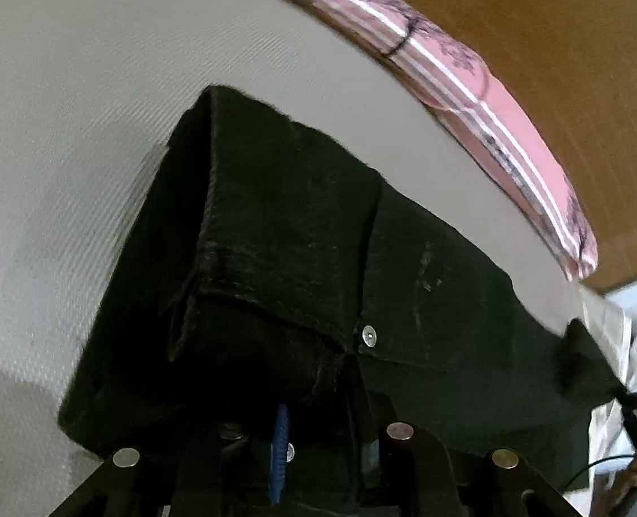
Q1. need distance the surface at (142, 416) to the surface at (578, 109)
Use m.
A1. Roughly 0.821m in a straight line.

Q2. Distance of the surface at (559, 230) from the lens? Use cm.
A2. 57.3cm, roughly.

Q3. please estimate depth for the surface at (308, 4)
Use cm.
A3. Roughly 37.1cm from the viewpoint.

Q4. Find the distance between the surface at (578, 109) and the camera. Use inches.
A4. The depth is 20.5in.

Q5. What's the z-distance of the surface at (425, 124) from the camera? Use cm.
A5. Depth: 43.2cm.

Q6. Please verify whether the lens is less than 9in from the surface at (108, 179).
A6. yes

